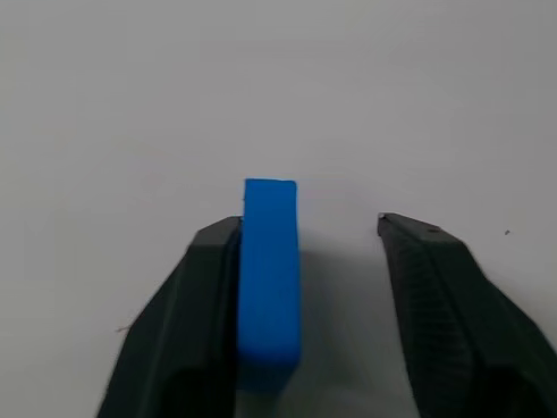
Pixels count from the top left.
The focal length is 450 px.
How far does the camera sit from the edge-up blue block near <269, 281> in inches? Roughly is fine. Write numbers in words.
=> Three inches
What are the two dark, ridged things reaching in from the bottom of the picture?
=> Gripper fingers
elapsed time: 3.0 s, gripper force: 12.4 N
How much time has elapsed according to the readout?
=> The elapsed time is 3.0 s.
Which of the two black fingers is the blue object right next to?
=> The blue object is right next to the left finger.
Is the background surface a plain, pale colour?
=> Yes, the surface is a plain pale grey.
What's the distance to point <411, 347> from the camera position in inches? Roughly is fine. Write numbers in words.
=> Three inches
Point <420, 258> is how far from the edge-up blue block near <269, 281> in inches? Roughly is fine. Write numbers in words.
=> One inch
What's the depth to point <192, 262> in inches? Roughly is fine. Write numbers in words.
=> Three inches
